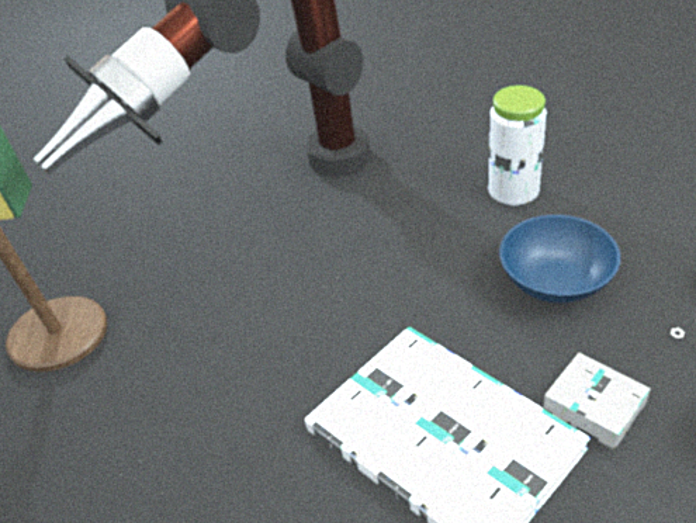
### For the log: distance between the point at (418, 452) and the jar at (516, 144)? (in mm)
424 mm

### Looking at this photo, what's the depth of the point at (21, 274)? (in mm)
812 mm

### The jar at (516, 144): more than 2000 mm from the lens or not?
no

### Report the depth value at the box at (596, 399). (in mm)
689 mm

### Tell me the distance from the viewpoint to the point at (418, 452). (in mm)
682 mm

